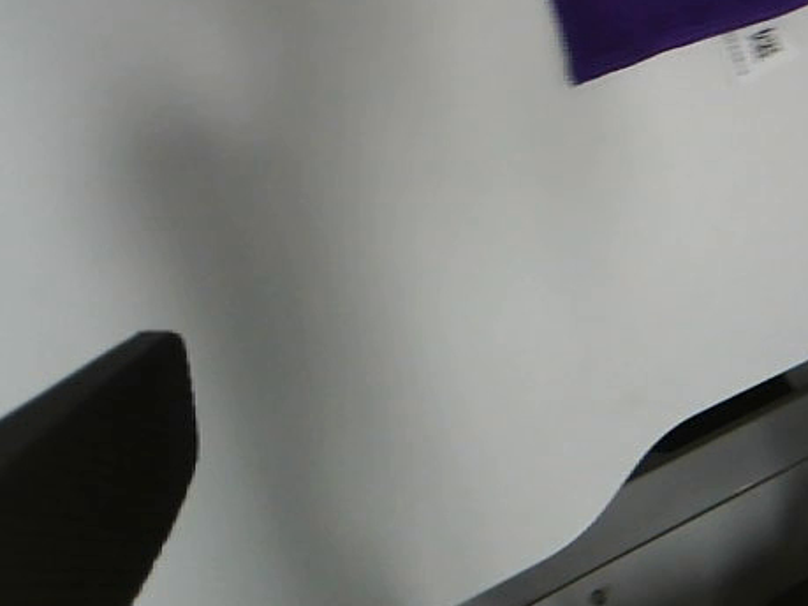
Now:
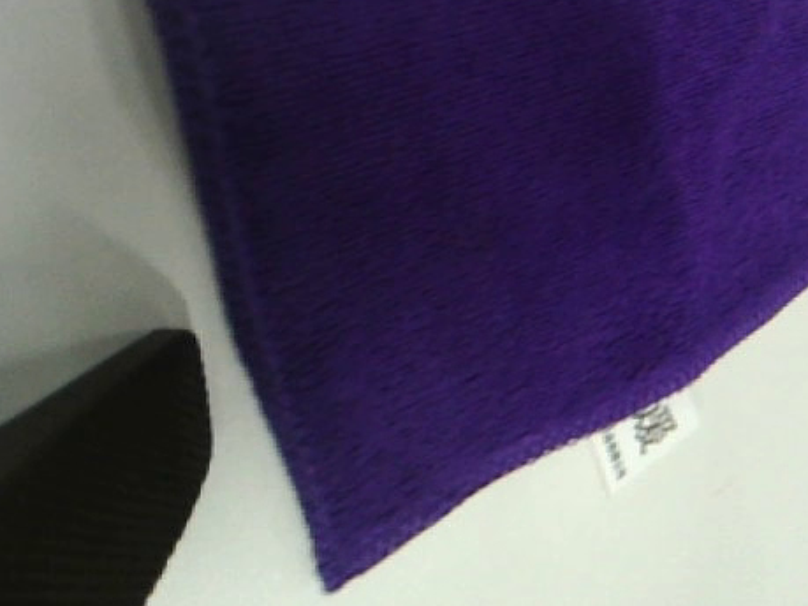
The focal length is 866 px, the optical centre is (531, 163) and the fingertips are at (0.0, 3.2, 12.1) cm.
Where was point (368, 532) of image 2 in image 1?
[594, 59]
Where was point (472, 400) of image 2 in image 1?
out of view
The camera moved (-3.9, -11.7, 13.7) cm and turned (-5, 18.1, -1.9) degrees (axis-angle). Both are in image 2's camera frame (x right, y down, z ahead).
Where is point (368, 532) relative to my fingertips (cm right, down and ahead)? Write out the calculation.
In image 1: (594, 59)
Lens distortion: small
Corrected for the turn = (594, 59) rotated by (5, -18.1, 1.9) degrees = (320, -26)
Disparity in y = -26 − 532 = -558 px
Pixels from centre = -26 − 163 = -189 px
Depth = (focal length × move down − pixels from centre × move ahead) ÷ disparity = (866 × (-11.7) − (-189) × 13.7) ÷ (-558) = (-10132.2 − (-2589.3)) ÷ (-558) = -7542.9 ÷ (-558) = 13.5 cm
Right of the camera = (x − centre x) × depth ÷ focal length = (368 − 531) × 13.5 ÷ 866 = -2.5 cm
Down from the camera = (y − centre y) × depth ÷ focal length = (532 − 163) × 13.5 ÷ 866 = 5.8 cm
Offset = (right, down, depth) − fingertips = (-2.5, 5.8, 13.5) − (0.0, 3.2, 12.1) = (-2.5, 2.6, 1.4) cm
Between the fingers? no
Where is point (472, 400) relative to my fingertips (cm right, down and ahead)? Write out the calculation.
In image 1: out of view, so can't triangulate
Estimated depth ≈ 14.3 cm
Right of the camera = (x − centre x) × depth ÷ focal length = (472 − 531) × 14.3 ÷ 866 = -1.0 cm
Down from the camera = (y − centre y) × depth ÷ focal length = (400 − 163) × 14.3 ÷ 866 = 3.9 cm
Offset = (right, down, depth) − fingertips = (-1.0, 3.9, 14.3) − (0.0, 3.2, 12.1) = (-1.0, 0.7, 2.2) cm
Between the fingers? no
